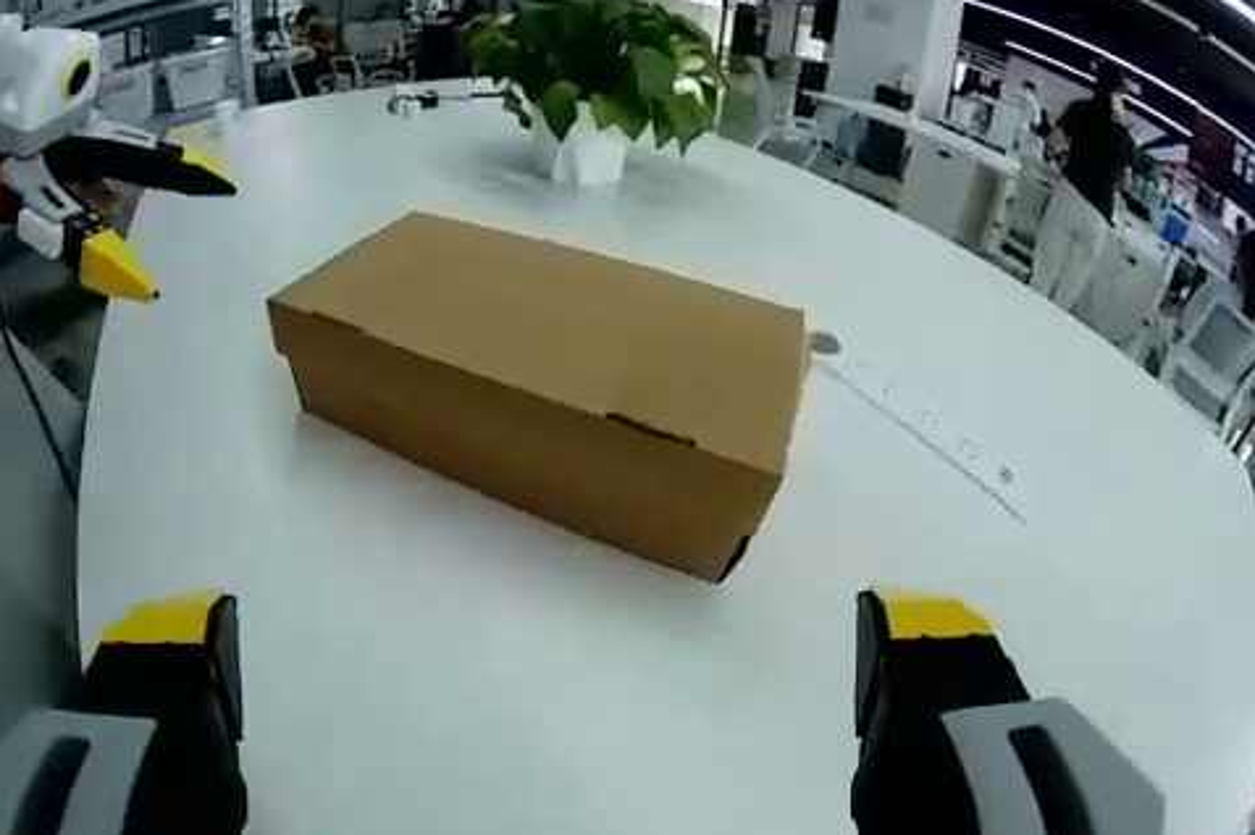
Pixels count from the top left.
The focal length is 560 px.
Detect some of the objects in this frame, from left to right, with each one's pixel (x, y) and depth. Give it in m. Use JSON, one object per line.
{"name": "gray chair", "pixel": [347, 74], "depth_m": 4.887}
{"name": "brown cardboard box", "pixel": [649, 413], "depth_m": 0.237}
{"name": "white cabinet", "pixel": [946, 187], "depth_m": 2.283}

